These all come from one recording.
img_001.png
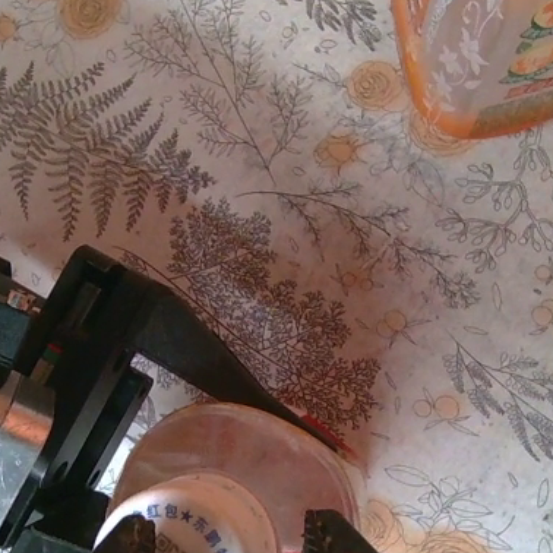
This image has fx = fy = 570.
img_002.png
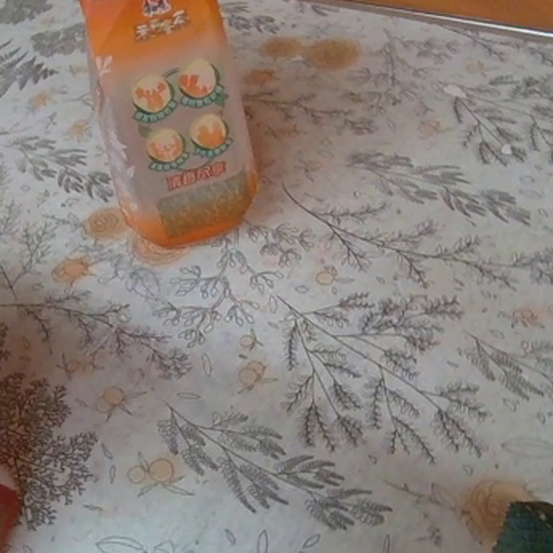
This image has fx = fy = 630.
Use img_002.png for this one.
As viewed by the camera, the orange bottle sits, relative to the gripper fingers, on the left.
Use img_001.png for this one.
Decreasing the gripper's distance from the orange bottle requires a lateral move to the right.
